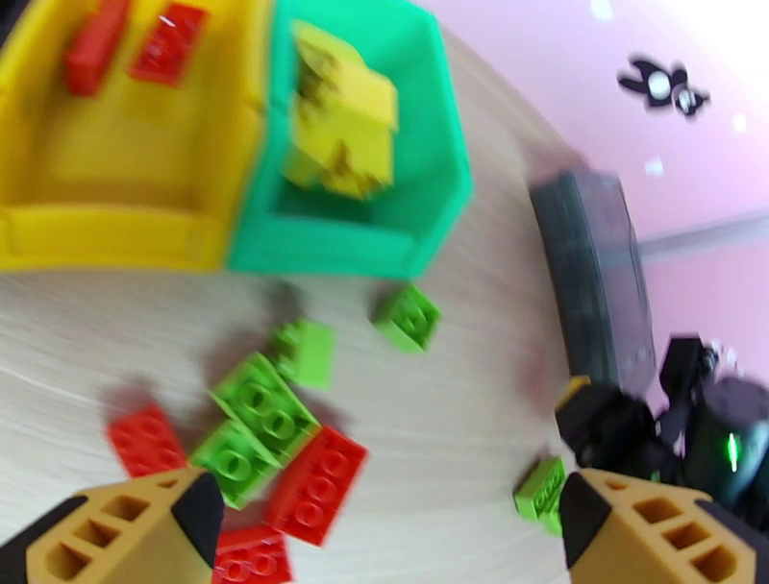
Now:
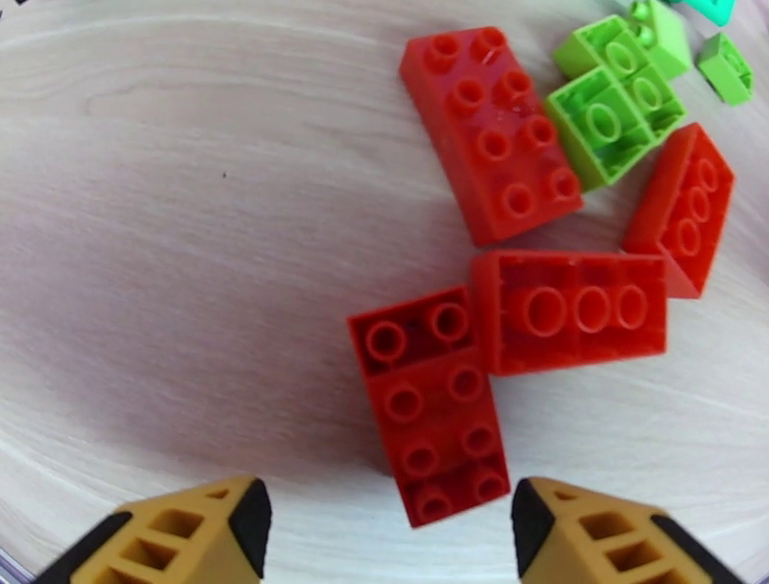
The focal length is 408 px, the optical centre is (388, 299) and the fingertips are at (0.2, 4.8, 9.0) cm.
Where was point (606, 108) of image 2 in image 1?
[233, 452]
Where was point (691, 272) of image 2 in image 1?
[313, 534]
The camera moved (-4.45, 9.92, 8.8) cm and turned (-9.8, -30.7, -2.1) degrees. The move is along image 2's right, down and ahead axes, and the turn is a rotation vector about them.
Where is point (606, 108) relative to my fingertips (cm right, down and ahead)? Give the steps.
Same point in image 1: (233, 452)
Lens distortion: too large to triangulate
Depth by eye: about 10.2 cm
Right of the camera: about 6.9 cm
Down from the camera: about -6.0 cm
Offset = (right, down, depth) - fingertips = (6.9, -6.0, 10.2) - (0.2, 4.8, 9.0) = (6.7, -10.8, 1.2) cm
Would the fingertips close on that exact spot? no
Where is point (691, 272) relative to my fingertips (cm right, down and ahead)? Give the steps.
Same point in image 1: (313, 534)
Lens distortion: too large to triangulate
Depth by eye: about 11.0 cm
Right of the camera: about 10.6 cm
Down from the camera: about -1.0 cm
Offset = (right, down, depth) - fingertips = (10.6, -1.0, 11.0) - (0.2, 4.8, 9.0) = (10.4, -5.8, 2.0) cm
Would the fingertips close on that exact spot? no
